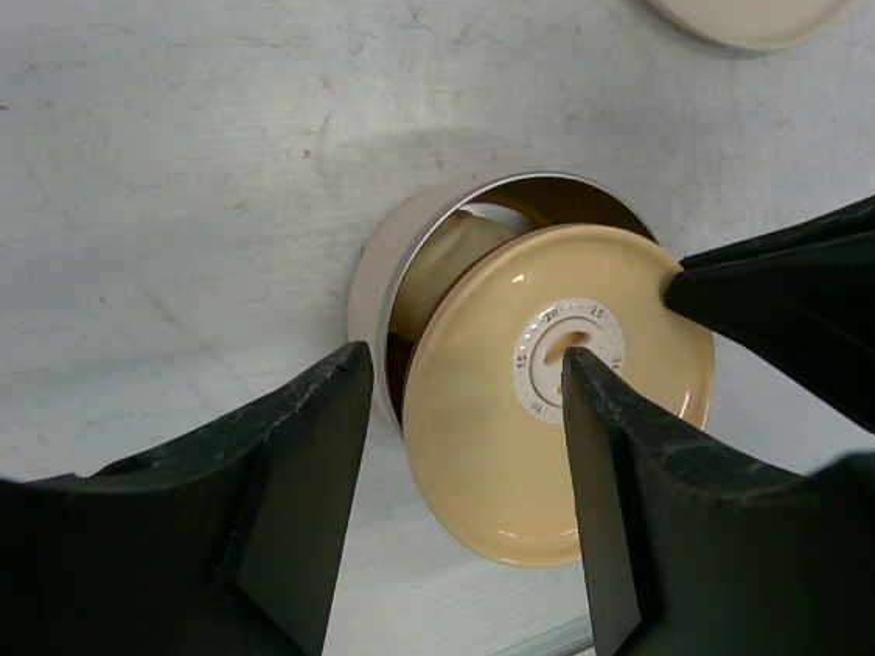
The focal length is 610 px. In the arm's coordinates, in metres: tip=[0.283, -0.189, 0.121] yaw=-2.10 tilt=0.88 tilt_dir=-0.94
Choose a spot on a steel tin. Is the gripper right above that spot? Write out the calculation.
Steel tin: pixel (378, 272)
Where the gripper would land: (425, 340)
Gap right in the image ≈ -0.002 m
Gap up in the image ≈ 0.016 m
Image right, in the arm's axes = (cos(yaw), sin(yaw)) = (cos(-2.10), sin(-2.10)) = (-0.505, -0.863)
Image up, in the arm's axes = (-sin(yaw), cos(yaw)) = (0.863, -0.505)
Move = gap right × image right + gap up × image up = -0.002 × (-0.505, -0.863) + 0.016 × (0.863, -0.505) = (0.015, -0.006) m
New position = tip + move = (0.283, -0.189) + (0.015, -0.006) = (0.298, -0.195) m
Length of the move = √(0.015² + (-0.006)²) = 0.016 m
Lined up (within 0.02 m)? 0.016 < 0.02, so yes
